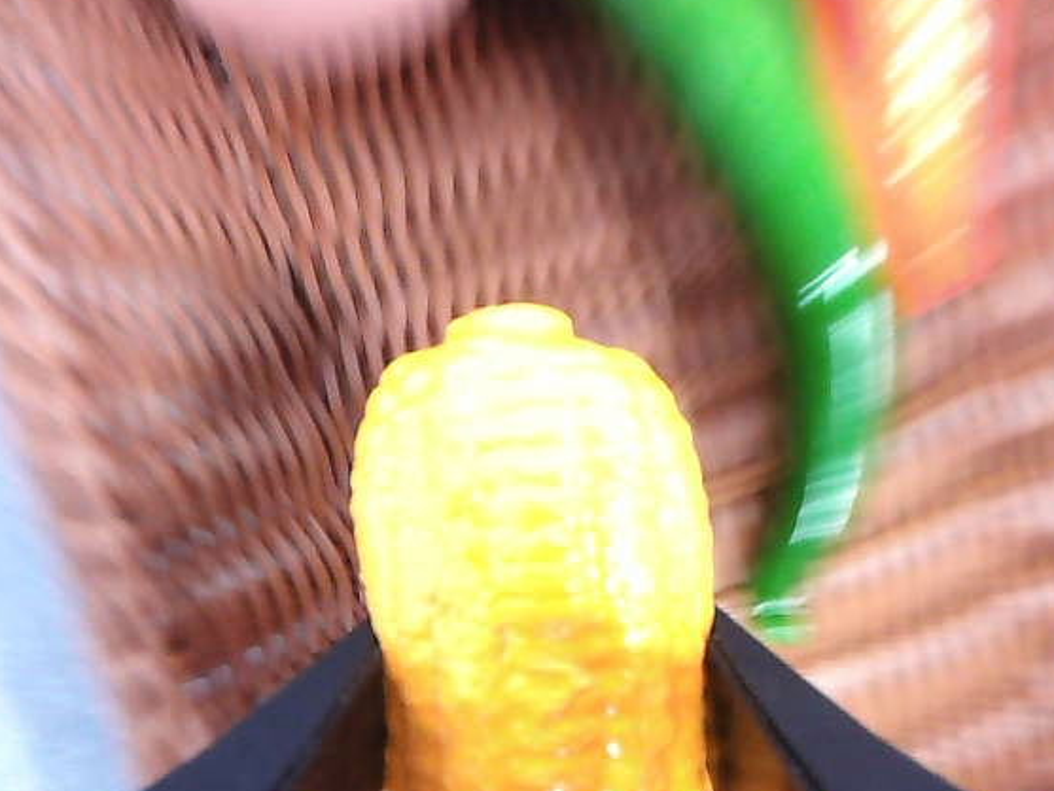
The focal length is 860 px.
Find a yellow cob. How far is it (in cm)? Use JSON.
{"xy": [528, 598], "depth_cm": 9.2}
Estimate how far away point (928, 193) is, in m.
0.149
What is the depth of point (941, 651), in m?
0.180
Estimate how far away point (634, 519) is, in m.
0.095
